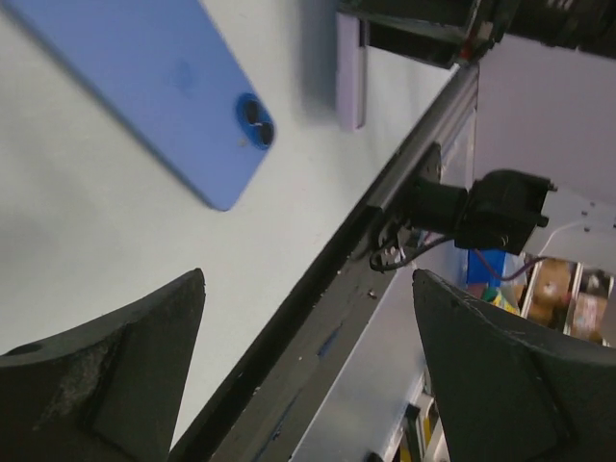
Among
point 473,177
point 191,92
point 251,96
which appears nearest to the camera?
point 191,92

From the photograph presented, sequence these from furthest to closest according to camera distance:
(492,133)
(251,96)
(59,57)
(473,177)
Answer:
1. (473,177)
2. (492,133)
3. (251,96)
4. (59,57)

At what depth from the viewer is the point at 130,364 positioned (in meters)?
0.089

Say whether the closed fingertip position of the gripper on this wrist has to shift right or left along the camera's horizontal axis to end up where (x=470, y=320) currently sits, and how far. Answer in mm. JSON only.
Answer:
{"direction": "right", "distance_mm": 42}

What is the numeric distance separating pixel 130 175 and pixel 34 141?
0.136ft

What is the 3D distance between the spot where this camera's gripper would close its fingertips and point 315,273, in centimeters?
19.7

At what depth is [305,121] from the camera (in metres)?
0.280

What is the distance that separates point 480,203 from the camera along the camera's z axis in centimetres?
40.0

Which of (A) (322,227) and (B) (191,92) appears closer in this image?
(B) (191,92)

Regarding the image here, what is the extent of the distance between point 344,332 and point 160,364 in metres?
0.323

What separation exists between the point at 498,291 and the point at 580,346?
0.944 meters

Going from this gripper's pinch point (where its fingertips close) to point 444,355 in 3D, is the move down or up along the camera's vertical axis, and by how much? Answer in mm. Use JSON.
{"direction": "down", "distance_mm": 19}

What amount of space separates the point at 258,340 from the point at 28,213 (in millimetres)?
188

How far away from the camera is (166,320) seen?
4.37 inches

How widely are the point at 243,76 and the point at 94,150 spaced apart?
94mm

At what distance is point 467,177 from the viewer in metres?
0.726

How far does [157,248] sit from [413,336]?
1.881ft

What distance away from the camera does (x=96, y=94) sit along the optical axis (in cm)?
15.8

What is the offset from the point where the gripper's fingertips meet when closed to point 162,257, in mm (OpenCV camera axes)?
(-79, -5, 55)

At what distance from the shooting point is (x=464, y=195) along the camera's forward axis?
1.426 ft

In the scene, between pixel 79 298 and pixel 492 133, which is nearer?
pixel 79 298

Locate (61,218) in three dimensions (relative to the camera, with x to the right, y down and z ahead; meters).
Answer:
(-0.106, -0.006, 0.158)

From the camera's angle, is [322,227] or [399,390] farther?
[399,390]

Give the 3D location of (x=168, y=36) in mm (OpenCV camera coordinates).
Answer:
(-66, -92, 173)

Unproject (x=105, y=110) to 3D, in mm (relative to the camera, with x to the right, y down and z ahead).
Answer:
(-90, -54, 163)

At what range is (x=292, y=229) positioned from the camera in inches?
11.69

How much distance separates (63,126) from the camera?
5.95 inches
